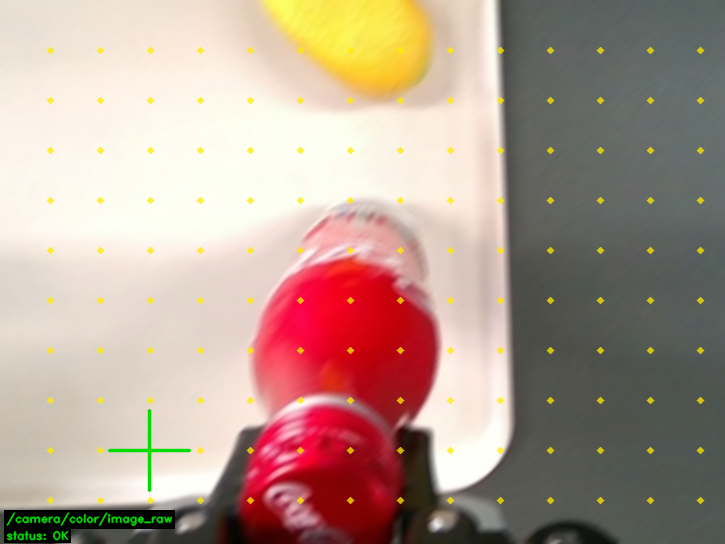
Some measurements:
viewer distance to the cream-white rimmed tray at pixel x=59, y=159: 315 mm
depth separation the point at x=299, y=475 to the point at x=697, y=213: 197 mm
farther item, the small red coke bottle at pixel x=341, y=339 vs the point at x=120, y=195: the point at x=120, y=195
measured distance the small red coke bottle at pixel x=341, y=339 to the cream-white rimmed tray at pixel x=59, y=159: 214 mm
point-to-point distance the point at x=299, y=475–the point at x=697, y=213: 265 mm
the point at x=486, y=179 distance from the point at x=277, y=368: 179 mm
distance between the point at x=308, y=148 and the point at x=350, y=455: 212 mm
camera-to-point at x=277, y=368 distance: 165 mm
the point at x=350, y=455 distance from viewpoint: 121 mm
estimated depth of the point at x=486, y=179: 313 mm
